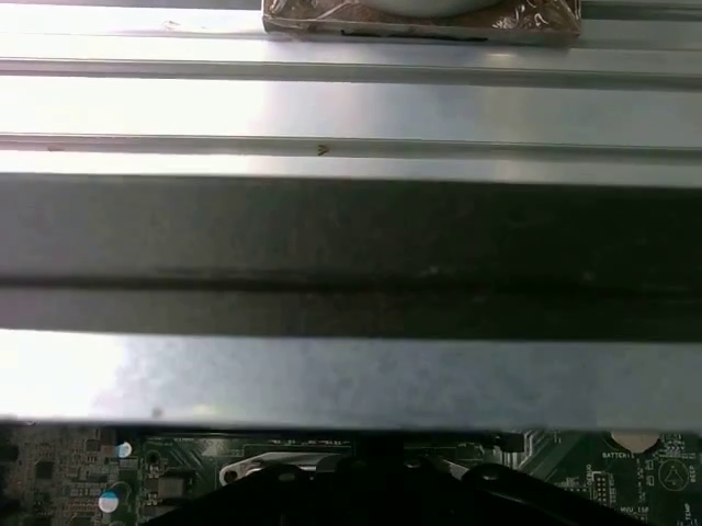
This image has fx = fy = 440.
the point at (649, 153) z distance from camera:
219 mm
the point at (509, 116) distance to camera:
220 mm
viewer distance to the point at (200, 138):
216 mm
